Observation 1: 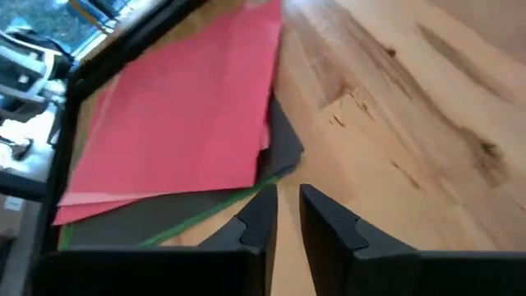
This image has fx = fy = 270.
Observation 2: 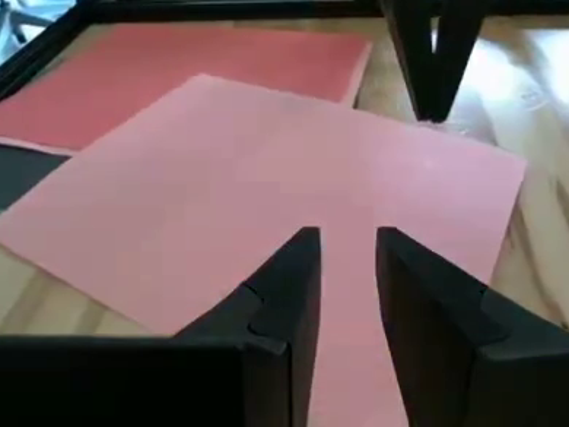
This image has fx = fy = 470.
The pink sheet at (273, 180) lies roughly 235 mm from the fingertips.
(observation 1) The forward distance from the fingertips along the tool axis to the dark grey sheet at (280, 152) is 124 mm.
